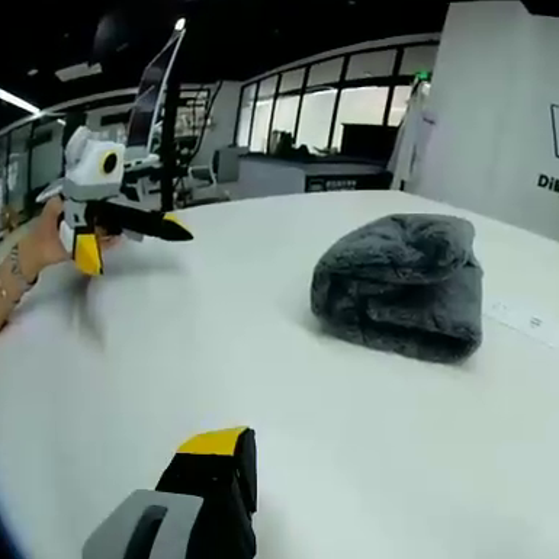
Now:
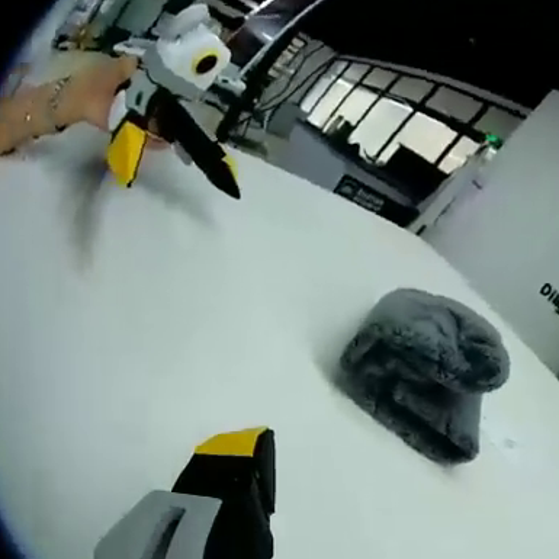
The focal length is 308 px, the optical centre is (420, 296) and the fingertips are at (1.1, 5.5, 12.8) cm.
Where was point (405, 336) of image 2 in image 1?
[348, 256]
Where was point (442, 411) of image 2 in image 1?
[423, 310]
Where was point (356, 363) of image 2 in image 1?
[325, 304]
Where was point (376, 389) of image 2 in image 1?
[356, 319]
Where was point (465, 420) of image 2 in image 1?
[454, 309]
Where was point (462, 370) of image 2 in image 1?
[416, 261]
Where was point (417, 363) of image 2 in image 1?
[372, 275]
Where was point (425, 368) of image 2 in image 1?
[382, 276]
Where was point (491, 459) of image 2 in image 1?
[509, 341]
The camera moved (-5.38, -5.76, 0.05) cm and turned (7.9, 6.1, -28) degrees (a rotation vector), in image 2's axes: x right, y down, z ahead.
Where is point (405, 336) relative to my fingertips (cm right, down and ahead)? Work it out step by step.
Match in image 1: (348, 256)
Lens distortion: small
Without the rotation = (348, 256) rotated by (-7.9, -6.1, 28) degrees = (333, 259)
Disparity in y = 259 - 336 = -77 px
Pixels from centre = 259 - 296 = -37 px
Depth = (focal length × move down - pixels from centre × move ahead) / disparity = (308 × (-5.76) - (-37) × 0.05) / (-77) = (-1774.08 - (-1.85)) / (-77) = -1772.23 / (-77) = 23.0 cm
Right of the camera = (x - centre x) × depth / focal length = (405 - 420) × 23.0 / 308 = -1.1 cm
Down from the camera = (y - centre y) × depth / focal length = (336 - 296) × 23.0 / 308 = 3.0 cm
From the fingertips = (right, down, depth) - fingertips = (-1.1, 3.0, 23.0) - (1.1, 5.5, 12.8) = (-2.2, -2.5, 10.2) cm
Would closing now pinch that exact spot? no
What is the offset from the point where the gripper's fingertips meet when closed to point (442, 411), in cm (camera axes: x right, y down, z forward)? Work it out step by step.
Match in image 1: (423, 310)
Lens distortion: small
Without the rotation = (423, 310) rotated by (-7.9, -6.1, 28) degrees = (374, 343)
Disparity in x = 374 - 442 = -68 px
Pixels from centre = 374 - 420 = -46 px
Depth = (focal length × move right - pixels from centre × move ahead) / disparity = (308 × (-5.38) - (-46) × 0.05) / (-68) = (-1657.04 - (-2.3)) / (-68) = -1654.74 / (-68) = 24.3 cm
Right of the camera ≈ 1.8 cm
Down from the camera ≈ 9.6 cm
From the fingertips = (right, down, depth) - fingertips = (1.8, 9.6, 24.3) - (1.1, 5.5, 12.8) = (0.7, 4.1, 11.5) cm
Would closing now pinch that exact spot? no
